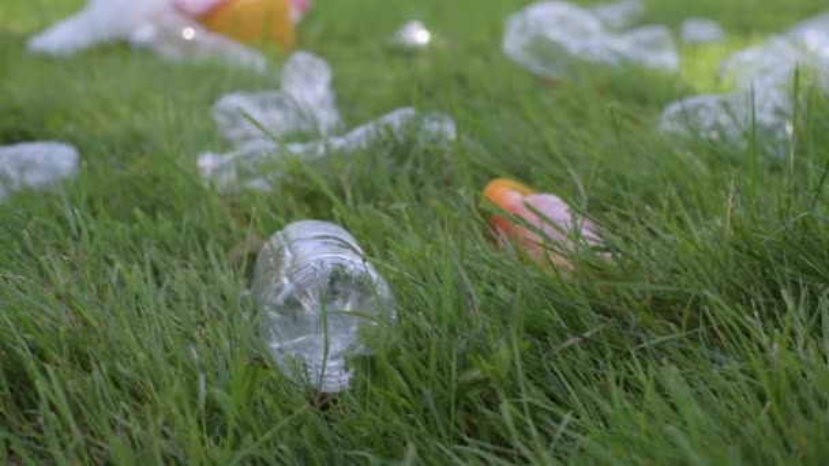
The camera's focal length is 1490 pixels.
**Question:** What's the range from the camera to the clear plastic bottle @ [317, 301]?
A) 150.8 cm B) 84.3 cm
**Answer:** B

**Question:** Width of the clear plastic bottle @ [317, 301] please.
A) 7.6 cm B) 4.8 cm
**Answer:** A

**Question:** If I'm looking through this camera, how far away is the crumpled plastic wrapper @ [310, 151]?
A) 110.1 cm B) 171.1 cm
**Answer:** A

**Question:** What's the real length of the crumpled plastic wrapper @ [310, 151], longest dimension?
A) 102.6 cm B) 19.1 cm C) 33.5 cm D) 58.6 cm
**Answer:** B

